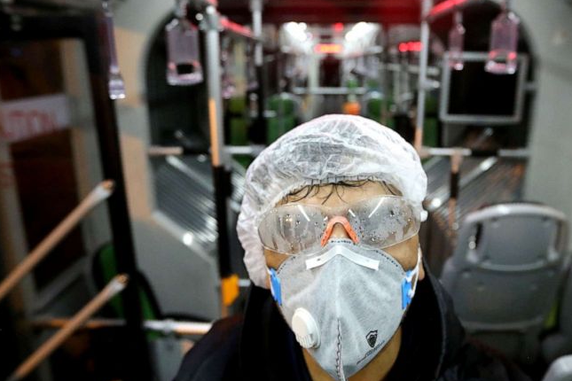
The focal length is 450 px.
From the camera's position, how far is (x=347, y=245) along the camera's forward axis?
0.98 m

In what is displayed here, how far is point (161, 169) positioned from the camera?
4417 millimetres

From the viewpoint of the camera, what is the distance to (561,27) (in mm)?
3483

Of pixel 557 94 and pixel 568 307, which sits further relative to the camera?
pixel 557 94

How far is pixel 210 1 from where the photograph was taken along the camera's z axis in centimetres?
210

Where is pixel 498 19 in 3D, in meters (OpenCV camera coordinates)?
(1.06, -0.85, 2.14)

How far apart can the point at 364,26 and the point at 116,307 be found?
13.4ft

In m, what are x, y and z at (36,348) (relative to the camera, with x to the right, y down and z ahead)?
(-1.57, 1.01, 3.07)

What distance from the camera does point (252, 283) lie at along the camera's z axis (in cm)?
123

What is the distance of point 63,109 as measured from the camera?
11.1 feet

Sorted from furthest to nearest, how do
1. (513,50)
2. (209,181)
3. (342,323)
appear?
(209,181) > (513,50) > (342,323)

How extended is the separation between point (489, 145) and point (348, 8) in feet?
6.21

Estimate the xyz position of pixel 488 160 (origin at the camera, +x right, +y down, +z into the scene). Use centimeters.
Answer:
(205, -30, 438)

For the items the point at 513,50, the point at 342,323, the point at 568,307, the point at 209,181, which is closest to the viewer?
the point at 342,323

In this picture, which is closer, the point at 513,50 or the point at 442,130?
the point at 513,50

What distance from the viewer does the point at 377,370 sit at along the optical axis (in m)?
1.07

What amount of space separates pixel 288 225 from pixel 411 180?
0.31 metres

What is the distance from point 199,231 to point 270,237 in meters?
3.58

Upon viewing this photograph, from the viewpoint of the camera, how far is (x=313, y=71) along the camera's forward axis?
686 cm

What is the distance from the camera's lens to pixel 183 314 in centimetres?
437

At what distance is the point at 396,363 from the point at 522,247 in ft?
5.84

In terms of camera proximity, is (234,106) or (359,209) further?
(234,106)

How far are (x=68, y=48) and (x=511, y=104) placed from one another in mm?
3530
